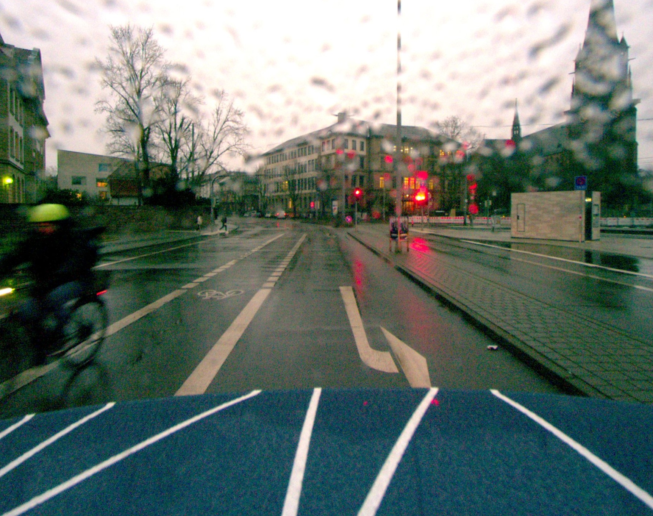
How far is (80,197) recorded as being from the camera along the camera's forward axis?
1002 inches

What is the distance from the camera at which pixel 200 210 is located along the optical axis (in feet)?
123

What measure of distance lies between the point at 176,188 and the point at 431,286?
30.4 m

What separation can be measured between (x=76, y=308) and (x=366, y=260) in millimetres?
9645

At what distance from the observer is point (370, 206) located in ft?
239

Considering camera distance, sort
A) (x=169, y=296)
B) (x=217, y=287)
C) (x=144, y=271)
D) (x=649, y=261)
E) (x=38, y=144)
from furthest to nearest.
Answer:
1. (x=38, y=144)
2. (x=649, y=261)
3. (x=144, y=271)
4. (x=217, y=287)
5. (x=169, y=296)

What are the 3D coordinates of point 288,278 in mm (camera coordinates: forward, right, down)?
(9087, -989, 512)

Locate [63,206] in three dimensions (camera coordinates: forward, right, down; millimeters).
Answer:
(23938, -18841, -3693)

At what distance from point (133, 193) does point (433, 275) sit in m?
65.5

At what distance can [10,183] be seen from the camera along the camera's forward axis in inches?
1201

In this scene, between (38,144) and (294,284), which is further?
(38,144)

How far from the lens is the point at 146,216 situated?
97.5 ft

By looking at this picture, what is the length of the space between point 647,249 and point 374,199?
59.2 m

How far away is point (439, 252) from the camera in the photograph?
47.5ft

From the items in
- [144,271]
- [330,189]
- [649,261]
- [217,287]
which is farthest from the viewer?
[330,189]

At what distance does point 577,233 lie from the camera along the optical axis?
18830 mm

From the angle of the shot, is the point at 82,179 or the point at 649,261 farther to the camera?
the point at 82,179

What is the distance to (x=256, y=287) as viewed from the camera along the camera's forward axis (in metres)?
8.14

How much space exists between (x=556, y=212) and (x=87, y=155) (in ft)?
292

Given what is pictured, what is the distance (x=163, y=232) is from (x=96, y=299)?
93.5 feet

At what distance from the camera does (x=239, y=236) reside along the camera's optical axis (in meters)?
26.0

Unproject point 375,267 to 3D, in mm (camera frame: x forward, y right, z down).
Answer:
(10458, 1456, 253)

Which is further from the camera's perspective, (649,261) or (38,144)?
(38,144)
